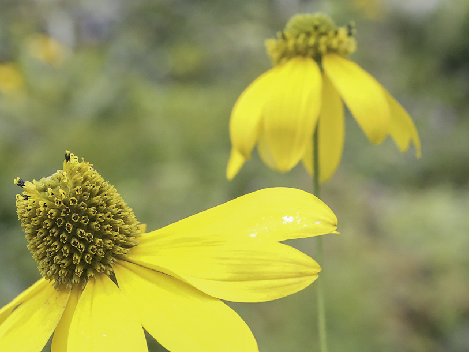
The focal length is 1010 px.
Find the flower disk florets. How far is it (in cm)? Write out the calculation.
Position in the image: (76, 224)
Edges: (50, 177), (105, 274)
Apparent size = sqrt((105 - 50)^2 + (274 - 177)^2) = 112 px
Actual size ≈ 2.3 cm
Distance = focal length * actual size / apparent size = 1010 * 2.3 / 112 = 20.7 cm
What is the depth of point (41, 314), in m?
0.189
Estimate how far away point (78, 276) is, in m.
0.194
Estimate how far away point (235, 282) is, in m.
0.177
